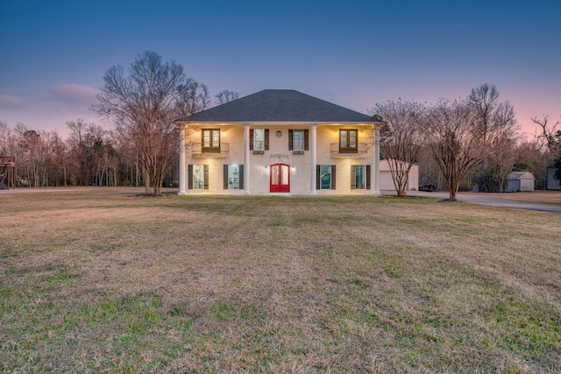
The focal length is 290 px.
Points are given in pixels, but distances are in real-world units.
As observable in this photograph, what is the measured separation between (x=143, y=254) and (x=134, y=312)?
2.33 metres

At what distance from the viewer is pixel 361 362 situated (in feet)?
6.32

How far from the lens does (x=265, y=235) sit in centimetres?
654

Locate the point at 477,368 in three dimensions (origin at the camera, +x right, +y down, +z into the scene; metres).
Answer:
(1.28, 1.18, 1.88)

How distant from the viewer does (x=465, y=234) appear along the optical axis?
6887 millimetres

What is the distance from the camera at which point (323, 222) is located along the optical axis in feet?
27.8

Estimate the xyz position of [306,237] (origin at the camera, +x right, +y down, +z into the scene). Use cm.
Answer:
(56, 111, 629)

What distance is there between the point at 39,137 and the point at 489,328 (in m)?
54.4

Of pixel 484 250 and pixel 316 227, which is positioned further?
pixel 316 227

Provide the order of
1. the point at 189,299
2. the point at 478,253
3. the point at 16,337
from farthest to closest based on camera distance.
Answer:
the point at 478,253 > the point at 189,299 > the point at 16,337

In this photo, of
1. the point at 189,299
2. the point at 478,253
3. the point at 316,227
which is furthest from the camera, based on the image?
the point at 316,227

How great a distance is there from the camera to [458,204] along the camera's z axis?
1568cm

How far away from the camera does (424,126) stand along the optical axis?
18.4 metres

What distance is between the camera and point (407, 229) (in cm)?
753

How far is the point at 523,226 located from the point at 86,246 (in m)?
10.8

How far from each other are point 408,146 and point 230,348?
810 inches

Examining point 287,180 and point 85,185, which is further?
point 85,185

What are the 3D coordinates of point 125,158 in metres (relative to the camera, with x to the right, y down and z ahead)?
(-24.32, -4.55, 45.44)

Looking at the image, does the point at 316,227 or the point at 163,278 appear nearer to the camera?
the point at 163,278

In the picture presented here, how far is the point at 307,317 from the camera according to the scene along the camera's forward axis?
259cm

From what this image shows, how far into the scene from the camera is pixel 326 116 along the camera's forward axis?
2297 centimetres

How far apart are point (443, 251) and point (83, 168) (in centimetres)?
5234

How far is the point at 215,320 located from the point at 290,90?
26.5 metres
